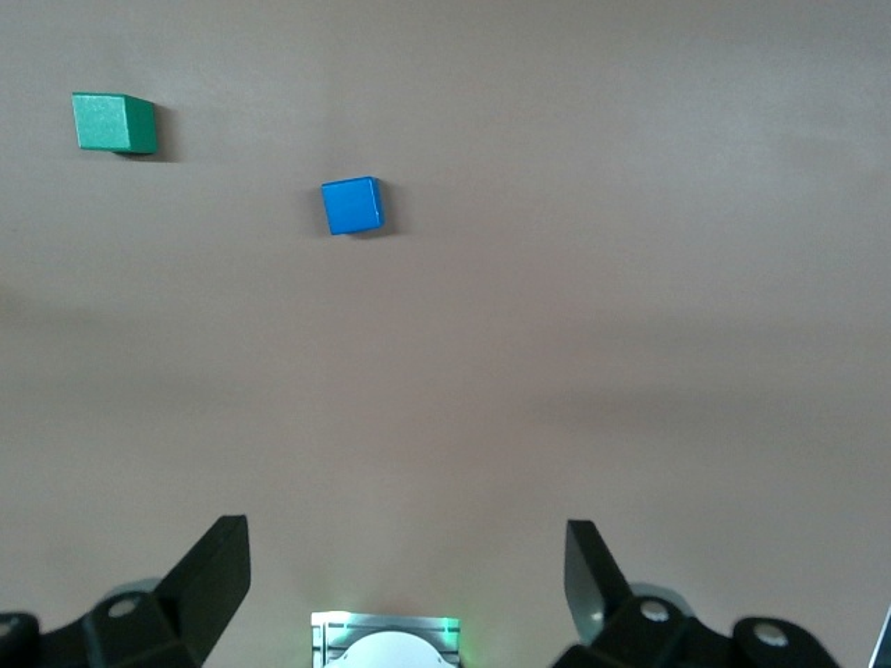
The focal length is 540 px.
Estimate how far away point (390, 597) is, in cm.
69.1
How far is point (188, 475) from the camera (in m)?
0.643
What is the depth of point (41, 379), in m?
0.609
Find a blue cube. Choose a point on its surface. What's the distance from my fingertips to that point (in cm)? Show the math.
Where the fingertips would meet: pixel (413, 532), depth ≈ 16.4 cm
Blue cube: pixel (354, 208), depth ≈ 52.0 cm
Ahead = object depth - fingertip depth = 52.0 - 16.4 = 35.6 cm
Right of the fingertips ≈ -8.1 cm
Down from the fingertips ≈ -18.4 cm
Total distance = sqrt(ahead^2 + right^2 + down^2) = sqrt(35.6^2 + (-8.1)^2 + (-18.4)^2) = 40.9 cm
